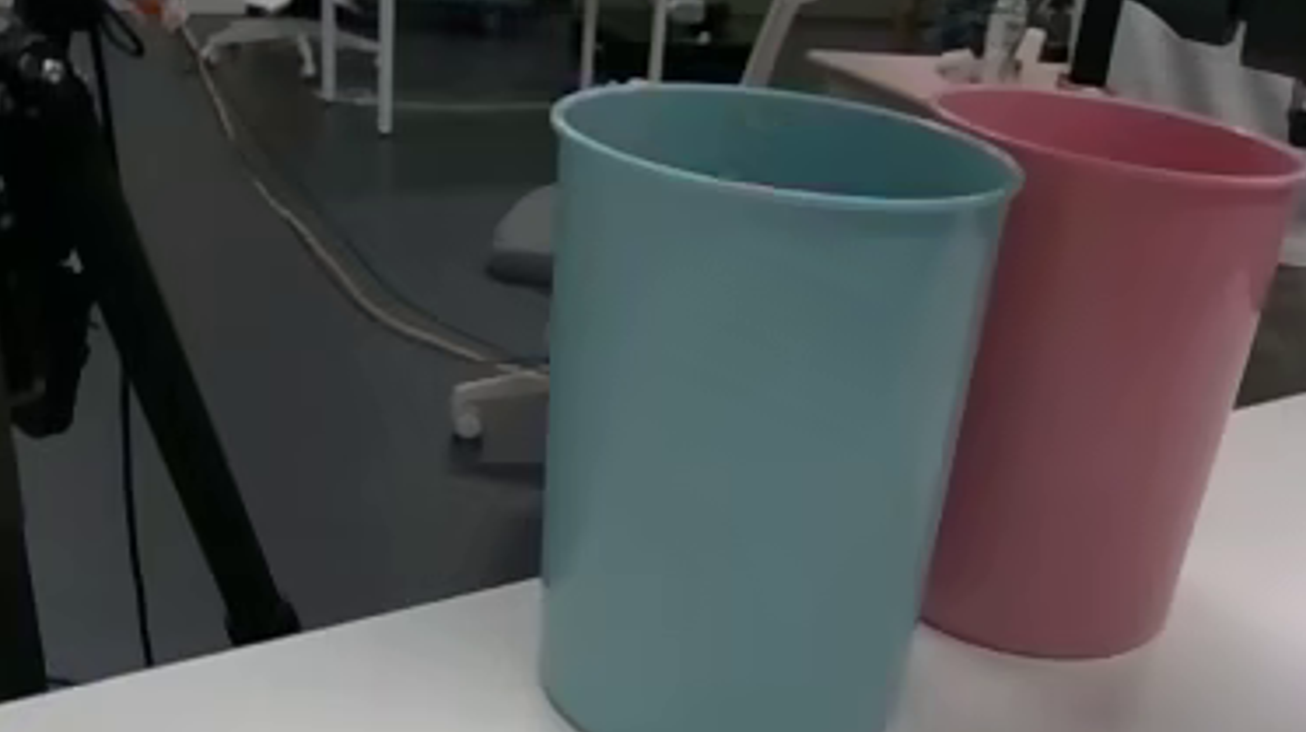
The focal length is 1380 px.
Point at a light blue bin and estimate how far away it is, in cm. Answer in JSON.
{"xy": [761, 366], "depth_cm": 38.2}
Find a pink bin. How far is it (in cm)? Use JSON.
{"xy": [1129, 288], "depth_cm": 48.1}
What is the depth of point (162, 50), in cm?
458.9
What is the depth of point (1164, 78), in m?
1.232
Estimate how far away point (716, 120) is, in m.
0.496
